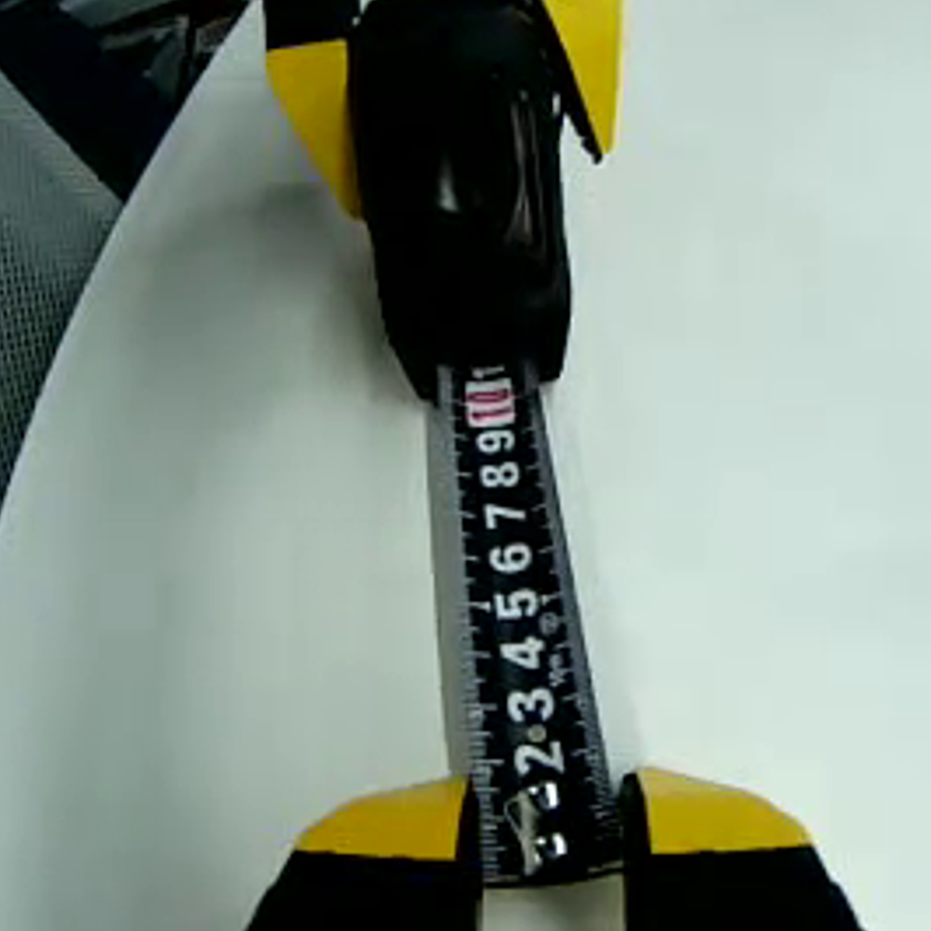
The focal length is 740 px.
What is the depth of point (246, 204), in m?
0.252
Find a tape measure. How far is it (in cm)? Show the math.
Location: (519, 670)
Endpoints: (445, 636), (576, 611)
Size in the image = sqrt((576 - 445)**2 + (636 - 611)**2) = 133 px
Physical size ~ 2.4 cm
Depth = focal length * physical size / size in the image = 740 * 2.4 / 133 = 13.4 cm
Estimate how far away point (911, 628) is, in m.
0.142
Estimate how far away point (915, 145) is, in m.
0.263
